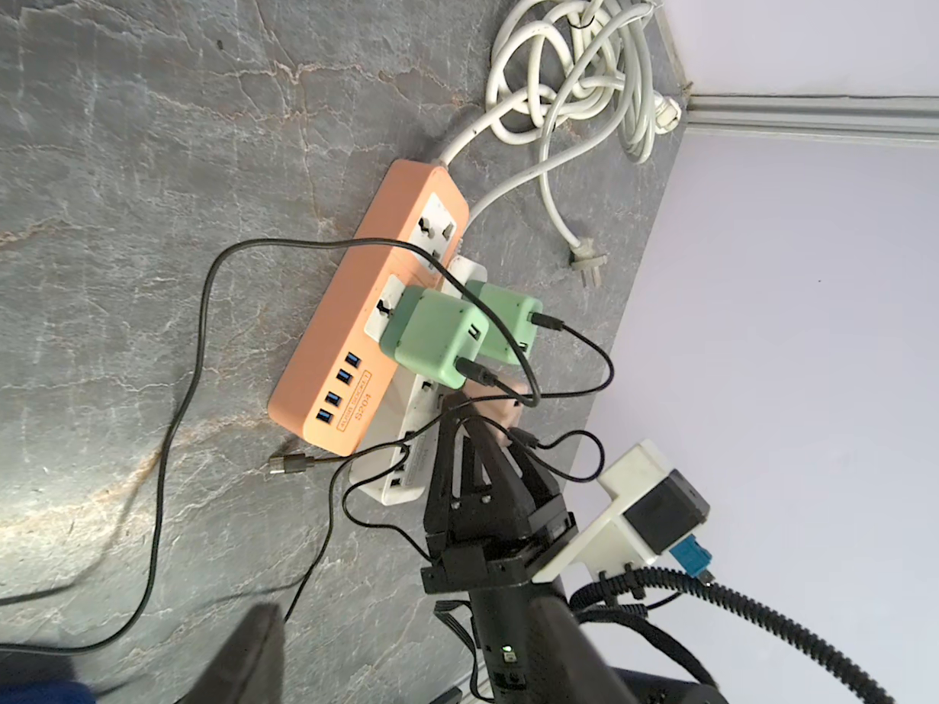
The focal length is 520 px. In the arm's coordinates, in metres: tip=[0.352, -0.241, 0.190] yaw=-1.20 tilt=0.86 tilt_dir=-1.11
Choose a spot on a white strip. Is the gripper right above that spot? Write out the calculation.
White strip: pixel (390, 492)
Going straight down, the gripper lands at: (59, 360)
Gap right in the picture: about 0.149 m
Gap up in the picture: about -0.130 m
Picture right, in the arm's axes = (cos(yaw), sin(yaw)) = (cos(-1.20), sin(-1.20)) = (0.362, -0.932)
Picture up, in the arm's axes = (-sin(yaw), cos(yaw)) = (0.932, 0.362)
Move = gap right * picture right + gap up * picture up = 0.149 * (0.362, -0.932) + (-0.130) * (0.932, 0.362) = (-0.067, -0.186) m
Goal = tip + move = (0.352, -0.241) + (-0.067, -0.186) = (0.285, -0.427) m
Distance to move = sqrt((-0.067)^2 + (-0.186)^2) = 0.198 m
Lined up (within 0.02 m)? 0.198 >= 0.02, so no
